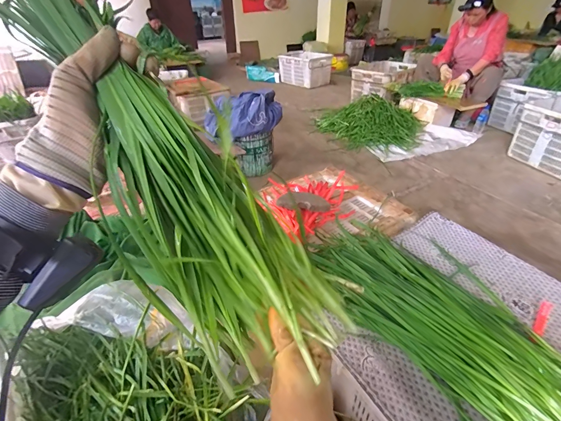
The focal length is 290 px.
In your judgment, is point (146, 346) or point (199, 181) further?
point (146, 346)

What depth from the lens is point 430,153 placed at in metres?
2.105

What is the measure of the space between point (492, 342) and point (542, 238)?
1.266 m

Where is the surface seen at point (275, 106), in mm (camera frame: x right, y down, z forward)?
(-27, -597, 1674)

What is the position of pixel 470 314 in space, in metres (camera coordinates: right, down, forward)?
(0.305, 0.167, 0.468)

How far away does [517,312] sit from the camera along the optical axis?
1.791 ft

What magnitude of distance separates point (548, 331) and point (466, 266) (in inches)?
6.87

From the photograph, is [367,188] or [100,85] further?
[367,188]

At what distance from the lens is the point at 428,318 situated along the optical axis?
48.3 centimetres

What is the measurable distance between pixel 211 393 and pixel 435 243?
1.983 ft

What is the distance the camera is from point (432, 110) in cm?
250.0

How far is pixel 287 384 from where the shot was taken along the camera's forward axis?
0.827 ft

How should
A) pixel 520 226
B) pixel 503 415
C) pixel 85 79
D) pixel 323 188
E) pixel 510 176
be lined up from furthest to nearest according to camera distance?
pixel 510 176 > pixel 520 226 > pixel 323 188 > pixel 503 415 > pixel 85 79

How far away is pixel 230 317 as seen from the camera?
30.8cm

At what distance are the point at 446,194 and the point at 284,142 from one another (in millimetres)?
1174

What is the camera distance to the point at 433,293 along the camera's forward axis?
50.4 cm

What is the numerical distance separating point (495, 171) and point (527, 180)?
0.176 meters

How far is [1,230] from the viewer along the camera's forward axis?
238 millimetres

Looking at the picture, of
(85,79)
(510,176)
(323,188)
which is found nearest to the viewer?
(85,79)

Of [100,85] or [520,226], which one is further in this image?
[520,226]

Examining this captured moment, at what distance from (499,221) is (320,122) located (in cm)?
167.9

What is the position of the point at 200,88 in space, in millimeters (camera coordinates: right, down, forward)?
(-622, -953, 2267)

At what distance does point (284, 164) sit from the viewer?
6.661ft
